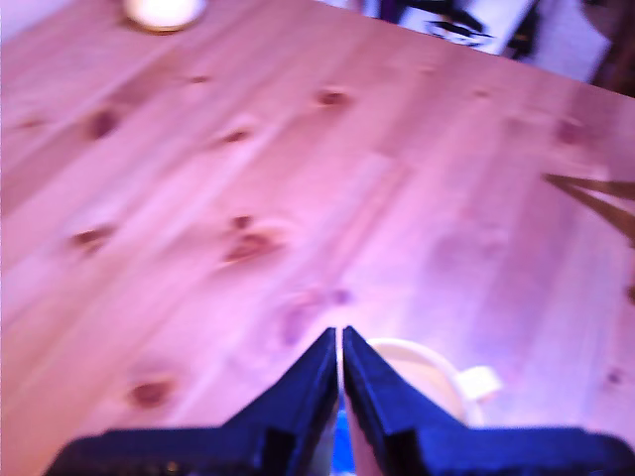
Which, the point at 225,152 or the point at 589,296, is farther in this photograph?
the point at 225,152

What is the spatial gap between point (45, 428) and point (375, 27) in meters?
0.510

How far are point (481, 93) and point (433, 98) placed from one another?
51 mm

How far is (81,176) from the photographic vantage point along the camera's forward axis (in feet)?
1.347

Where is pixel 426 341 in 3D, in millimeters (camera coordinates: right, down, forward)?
(76, 71, 321)

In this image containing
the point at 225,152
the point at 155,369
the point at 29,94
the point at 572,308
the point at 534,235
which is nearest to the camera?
the point at 155,369

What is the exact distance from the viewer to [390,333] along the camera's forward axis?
1.064 ft

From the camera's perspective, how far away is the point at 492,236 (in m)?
0.369

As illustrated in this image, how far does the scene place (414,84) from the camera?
18.74 inches

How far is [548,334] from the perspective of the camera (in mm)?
322

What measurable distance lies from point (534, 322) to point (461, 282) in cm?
5.7

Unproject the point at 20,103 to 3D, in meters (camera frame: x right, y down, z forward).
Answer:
(-0.312, -0.144, 0.466)

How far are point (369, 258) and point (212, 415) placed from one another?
0.163 metres

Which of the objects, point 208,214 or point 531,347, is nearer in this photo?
point 531,347

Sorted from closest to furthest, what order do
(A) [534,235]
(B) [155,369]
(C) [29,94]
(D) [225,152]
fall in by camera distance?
(B) [155,369] < (A) [534,235] < (D) [225,152] < (C) [29,94]

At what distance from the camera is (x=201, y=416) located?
0.295 meters

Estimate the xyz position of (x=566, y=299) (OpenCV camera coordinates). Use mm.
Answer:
(184, 44, 337)

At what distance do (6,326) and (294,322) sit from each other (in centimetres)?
21.2

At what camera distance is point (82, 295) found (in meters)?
0.345

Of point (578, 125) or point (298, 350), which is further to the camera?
point (578, 125)

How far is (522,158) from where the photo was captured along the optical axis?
41.7 cm

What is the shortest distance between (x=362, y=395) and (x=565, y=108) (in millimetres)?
465

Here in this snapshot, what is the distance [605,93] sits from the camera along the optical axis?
1.526 ft
